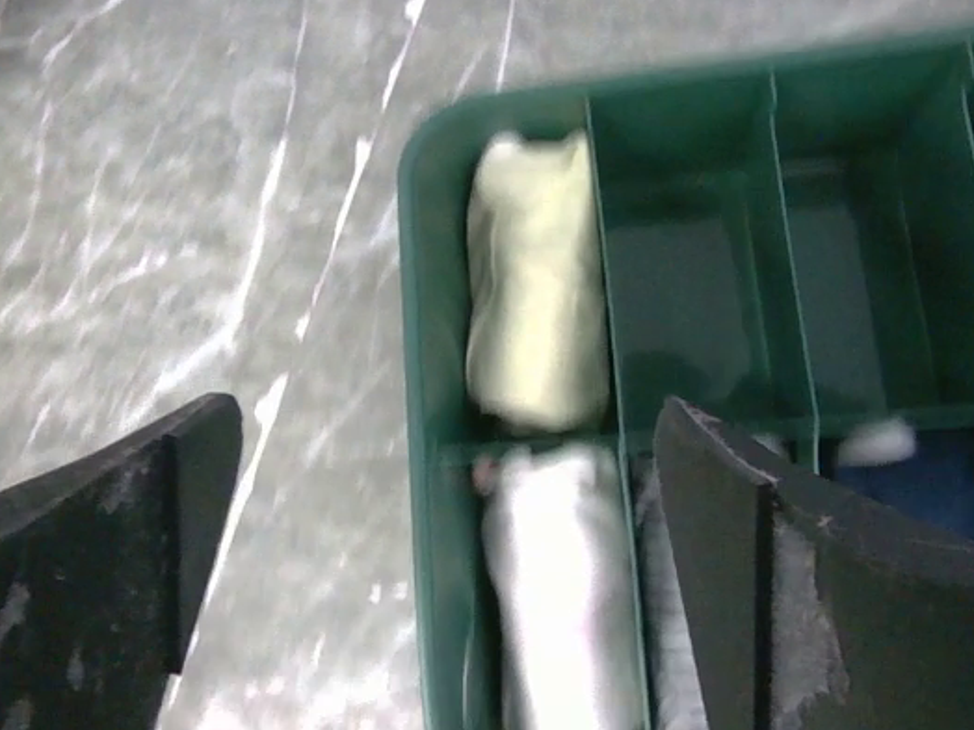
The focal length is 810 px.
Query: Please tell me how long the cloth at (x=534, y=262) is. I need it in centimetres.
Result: I'd say 10.2 cm.
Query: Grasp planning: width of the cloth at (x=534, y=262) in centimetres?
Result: Probably around 4.7 cm.
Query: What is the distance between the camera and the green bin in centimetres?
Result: The camera is 29.4 cm from the green bin.
